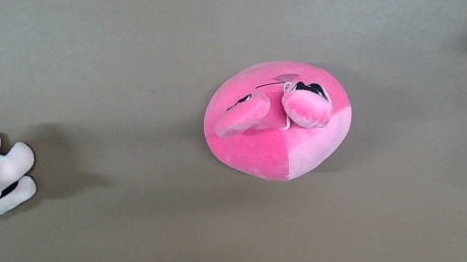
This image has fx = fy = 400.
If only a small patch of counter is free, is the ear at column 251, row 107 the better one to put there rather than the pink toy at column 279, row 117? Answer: Yes.
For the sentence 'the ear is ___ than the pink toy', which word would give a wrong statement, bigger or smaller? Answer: Bigger.
